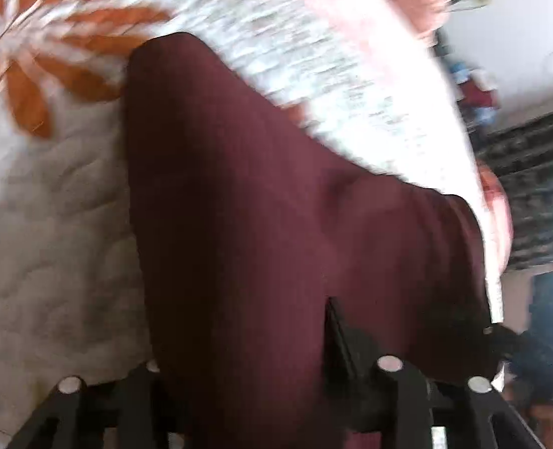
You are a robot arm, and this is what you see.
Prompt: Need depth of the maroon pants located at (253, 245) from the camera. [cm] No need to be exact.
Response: 9 centimetres

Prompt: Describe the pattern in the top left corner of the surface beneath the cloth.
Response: Orange-brown leaf or petal shapes

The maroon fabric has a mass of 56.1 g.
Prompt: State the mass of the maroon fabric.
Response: 56.1 g

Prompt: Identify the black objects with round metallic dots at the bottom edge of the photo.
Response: Gripper fingers

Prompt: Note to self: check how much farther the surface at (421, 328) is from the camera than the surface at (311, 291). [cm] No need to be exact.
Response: 8 centimetres

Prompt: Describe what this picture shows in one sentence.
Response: A dark maroon piece of fabric, possibly a garment, lies on a patterned, quilted-looking surface, with black gripper fingers at the bottom of the view.

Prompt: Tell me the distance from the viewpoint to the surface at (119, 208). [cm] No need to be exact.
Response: 12 centimetres

